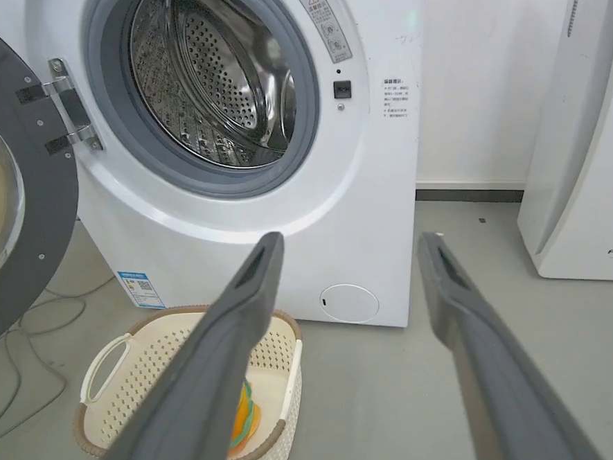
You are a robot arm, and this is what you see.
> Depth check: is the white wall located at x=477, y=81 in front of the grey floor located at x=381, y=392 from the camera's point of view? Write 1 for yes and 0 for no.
0
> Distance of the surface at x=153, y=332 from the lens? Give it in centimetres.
Approx. 62.2 cm
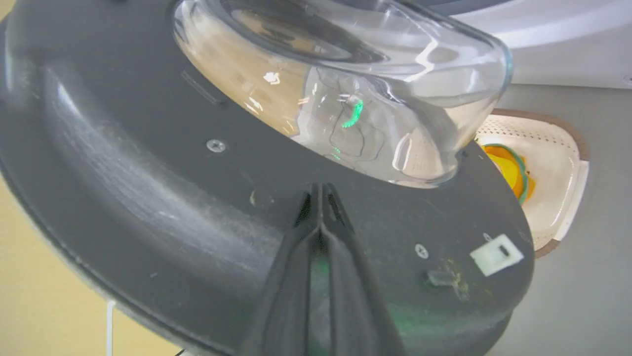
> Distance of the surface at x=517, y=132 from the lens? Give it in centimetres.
Approx. 45.5 cm
